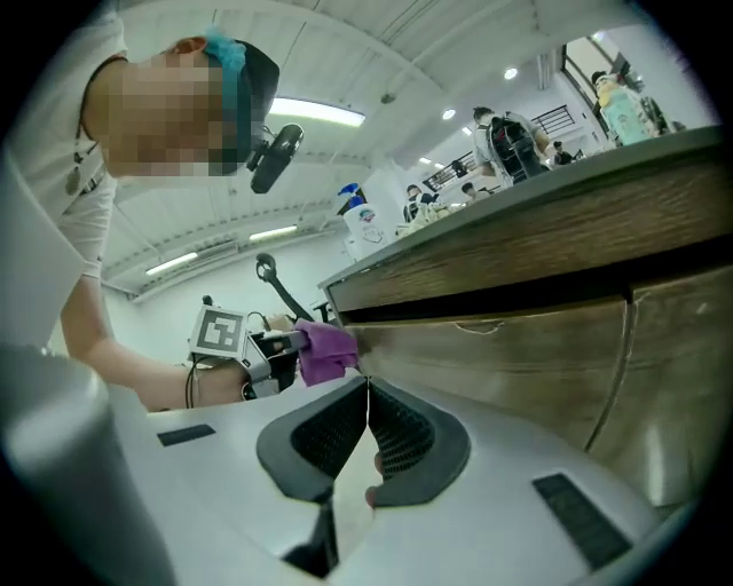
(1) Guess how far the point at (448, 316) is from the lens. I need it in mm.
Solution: 169 mm
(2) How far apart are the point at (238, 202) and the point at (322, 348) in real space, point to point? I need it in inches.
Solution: 141.1 in
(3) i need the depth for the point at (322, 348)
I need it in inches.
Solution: 10.7 in
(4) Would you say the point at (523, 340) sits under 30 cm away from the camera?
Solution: Yes
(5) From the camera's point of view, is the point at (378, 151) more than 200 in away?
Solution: No
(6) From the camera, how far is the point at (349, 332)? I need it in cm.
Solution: 31.7 cm
